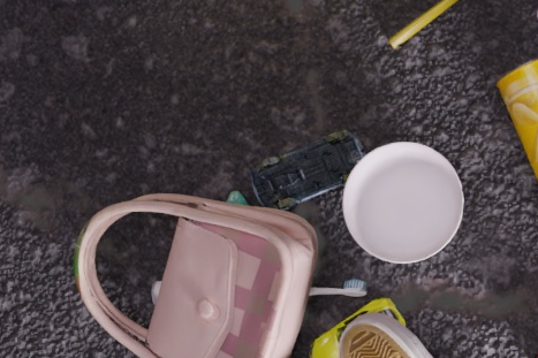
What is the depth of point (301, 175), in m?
1.062
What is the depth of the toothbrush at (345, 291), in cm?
108.0
